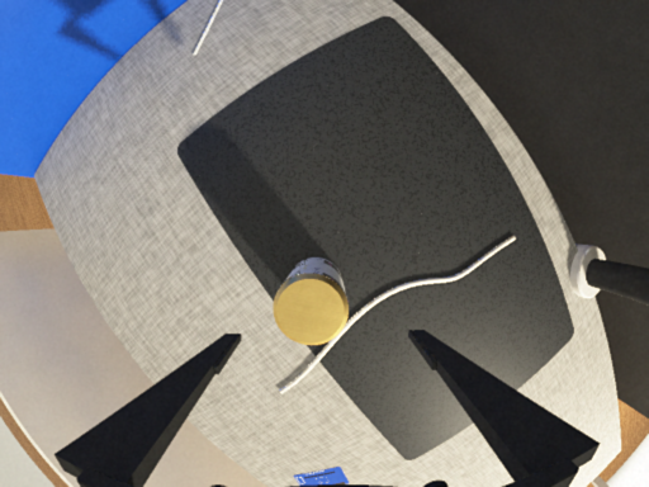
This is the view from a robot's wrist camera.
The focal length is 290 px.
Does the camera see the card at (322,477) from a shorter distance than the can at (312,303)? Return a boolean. false
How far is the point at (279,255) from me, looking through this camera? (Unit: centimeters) 36 cm
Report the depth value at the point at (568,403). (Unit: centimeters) 38 cm
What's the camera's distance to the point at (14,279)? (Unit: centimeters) 35 cm
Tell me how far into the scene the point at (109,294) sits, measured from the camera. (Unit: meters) 0.37 m
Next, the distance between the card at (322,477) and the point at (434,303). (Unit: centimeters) 36 cm
